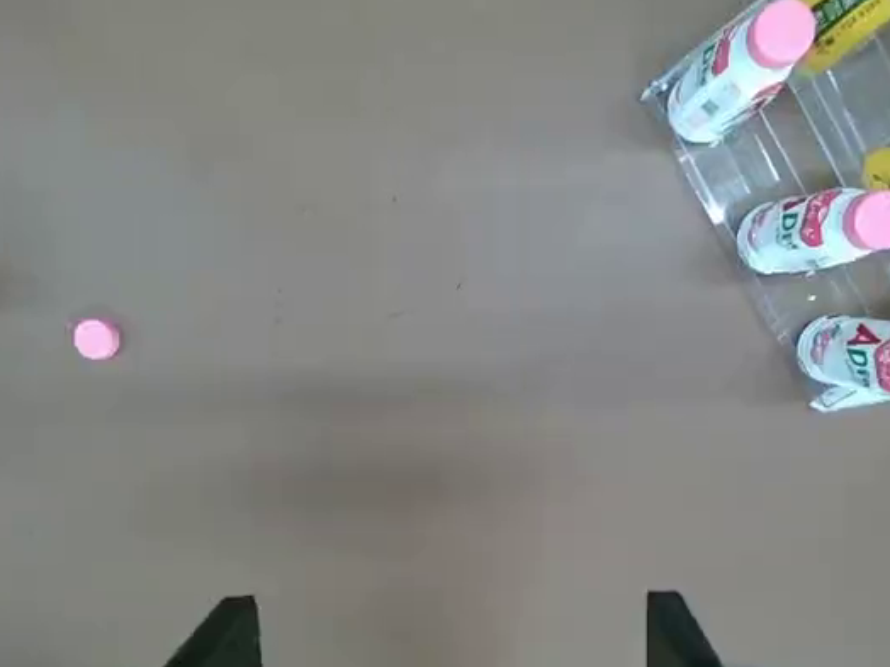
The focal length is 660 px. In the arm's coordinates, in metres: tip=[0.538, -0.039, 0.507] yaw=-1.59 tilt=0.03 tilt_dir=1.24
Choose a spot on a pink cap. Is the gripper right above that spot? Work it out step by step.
Pink cap: at (785, 26)
Going straight down, the gripper lands at: (504, 369)
Offset right in the image: about 0.186 m
Offset up in the image: about 0.243 m
Image right, in the arm's axes = (cos(yaw), sin(yaw)) = (cos(-1.59), sin(-1.59)) = (-0.019, -1.000)
Image up, in the arm's axes = (-sin(yaw), cos(yaw)) = (1.000, -0.019)
Move = offset right * image right + offset up * image up = 0.186 * (-0.019, -1.000) + 0.243 * (1.000, -0.019) = (0.239, -0.191) m
Target = tip + move = (0.538, -0.039) + (0.239, -0.191) = (0.777, -0.230) m
Length of the move = sqrt(0.239^2 + (-0.191)^2) = 0.306 m
Lined up (within 0.02 m)? 0.306 >= 0.02, so no
